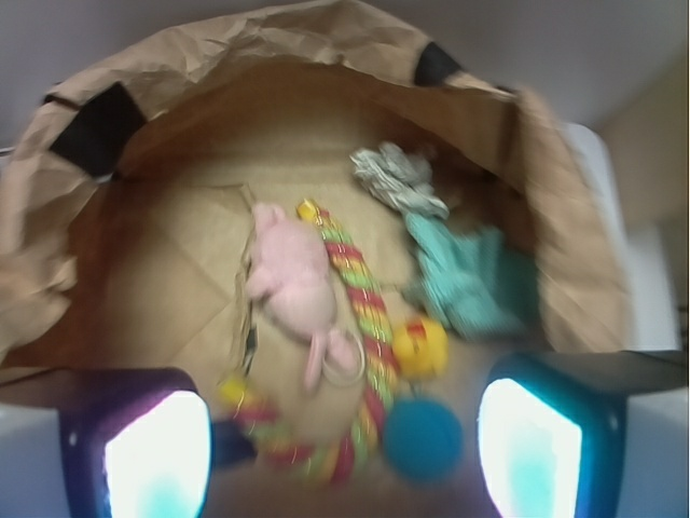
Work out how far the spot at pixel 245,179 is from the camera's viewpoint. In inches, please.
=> 8.8 inches
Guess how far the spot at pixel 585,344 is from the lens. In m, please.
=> 0.115 metres
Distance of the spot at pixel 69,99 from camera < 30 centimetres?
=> yes
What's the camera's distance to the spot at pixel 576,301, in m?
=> 0.120 metres
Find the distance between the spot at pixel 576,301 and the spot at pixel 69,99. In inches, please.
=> 7.9 inches
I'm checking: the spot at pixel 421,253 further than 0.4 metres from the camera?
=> no
